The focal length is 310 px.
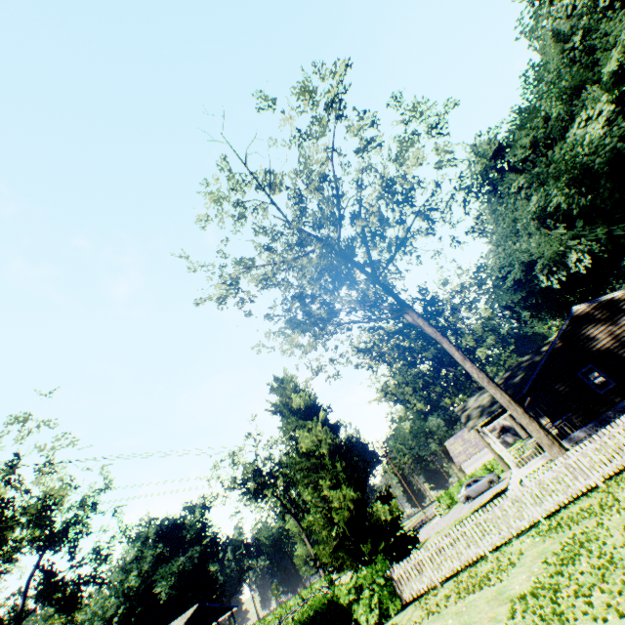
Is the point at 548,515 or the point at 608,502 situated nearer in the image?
the point at 608,502

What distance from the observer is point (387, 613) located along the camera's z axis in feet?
44.5

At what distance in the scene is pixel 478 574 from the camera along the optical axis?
11484 millimetres

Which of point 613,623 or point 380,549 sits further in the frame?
point 380,549

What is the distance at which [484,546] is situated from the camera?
41.9 ft

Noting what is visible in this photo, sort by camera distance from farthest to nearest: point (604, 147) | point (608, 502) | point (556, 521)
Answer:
point (604, 147) > point (556, 521) > point (608, 502)

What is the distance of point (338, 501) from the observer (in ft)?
68.9

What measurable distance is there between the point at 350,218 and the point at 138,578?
64.2 m

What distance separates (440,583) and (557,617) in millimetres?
9015

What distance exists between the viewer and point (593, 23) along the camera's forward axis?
27.2m

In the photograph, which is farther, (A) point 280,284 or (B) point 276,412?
(B) point 276,412

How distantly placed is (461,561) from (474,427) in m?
10.4

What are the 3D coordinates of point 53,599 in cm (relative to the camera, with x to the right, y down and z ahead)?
(-1856, 2052, 2238)

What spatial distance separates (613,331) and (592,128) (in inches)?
596

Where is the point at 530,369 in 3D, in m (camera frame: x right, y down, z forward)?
(16.12, 4.22, 23.08)

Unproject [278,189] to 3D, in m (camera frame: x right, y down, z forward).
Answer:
(-1.90, -6.91, 17.61)

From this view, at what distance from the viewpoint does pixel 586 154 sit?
2145cm

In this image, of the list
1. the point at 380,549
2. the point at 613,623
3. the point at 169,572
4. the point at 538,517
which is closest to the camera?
the point at 613,623

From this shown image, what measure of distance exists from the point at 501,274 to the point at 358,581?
28.7 metres

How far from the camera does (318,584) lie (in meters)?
39.3

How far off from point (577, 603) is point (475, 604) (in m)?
4.20

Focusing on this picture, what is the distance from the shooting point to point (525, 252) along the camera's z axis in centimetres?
2742

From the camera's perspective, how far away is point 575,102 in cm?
2295
